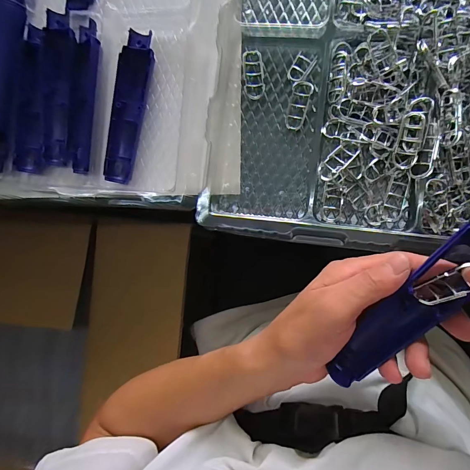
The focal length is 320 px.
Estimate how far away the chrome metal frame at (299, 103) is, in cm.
34.6
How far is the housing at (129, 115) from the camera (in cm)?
36.2
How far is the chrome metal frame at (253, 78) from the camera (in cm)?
35.4
